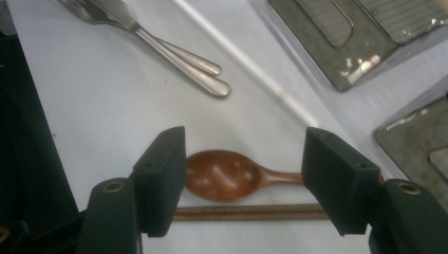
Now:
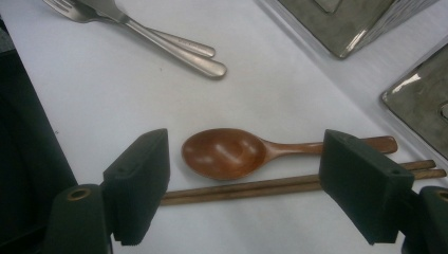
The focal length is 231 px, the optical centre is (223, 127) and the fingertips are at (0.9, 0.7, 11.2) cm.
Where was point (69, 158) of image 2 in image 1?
[64, 163]
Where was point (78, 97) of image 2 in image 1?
[80, 101]
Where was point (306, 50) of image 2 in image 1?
[309, 78]
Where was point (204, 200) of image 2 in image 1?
[196, 220]
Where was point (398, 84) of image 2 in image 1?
[392, 122]
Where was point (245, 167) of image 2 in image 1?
[239, 191]
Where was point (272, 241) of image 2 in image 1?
out of view
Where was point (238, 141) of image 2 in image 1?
[234, 163]
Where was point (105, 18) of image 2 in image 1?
[114, 22]
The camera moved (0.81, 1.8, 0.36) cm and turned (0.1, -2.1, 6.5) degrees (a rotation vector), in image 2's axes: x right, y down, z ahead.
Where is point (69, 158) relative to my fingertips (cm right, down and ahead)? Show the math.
Same point in image 1: (64, 163)
Lens distortion: small
Without the rotation = (64, 163) rotated by (-0.1, 2.1, -6.5) degrees = (81, 179)
Shift in y = 179 - 158 = 21 px
Pixels from centre = 179 - 127 = 52 px
Depth = (focal length * move down - pixels from centre * move ahead) / shift = (231 * 1.8 - 52 * 0.36) / 21 = (415.8 - 18.72) / 21 = 397.08 / 21 = 18.9 cm
Right of the camera ~ -12.8 cm
Down from the camera ~ 2.6 cm
Offset = (right, down, depth) - fingertips = (-12.8, 2.6, 18.9) - (0.9, 0.7, 11.2) = (-13.7, 1.9, 7.7) cm
Between the fingers? no
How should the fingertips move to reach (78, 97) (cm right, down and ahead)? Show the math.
Same point in image 1: (80, 101)
Lens distortion: small
Without the rotation = (80, 101) rotated by (-0.1, 2.1, -6.5) degrees = (90, 117)
Shift in y = 117 - 97 = 20 px
Pixels from centre = 117 - 127 = -10 px
Depth = (focal length * move down - pixels from centre * move ahead) / shift = (231 * 1.8 - (-10) * 0.36) / 20 = (415.8 - (-3.6)) / 20 = 419.4 / 20 = 21.0 cm
Right of the camera = (x - centre x) * depth / focal length = (78 - 223) * 21.0 / 231 = -13.2 cm
Down from the camera = (y - centre y) * depth / focal length = (97 - 127) * 21.0 / 231 = -2.7 cm
Offset = (right, down, depth) - fingertips = (-13.2, -2.7, 21.0) - (0.9, 0.7, 11.2) = (-14.1, -3.4, 9.8) cm
Between the fingers? no
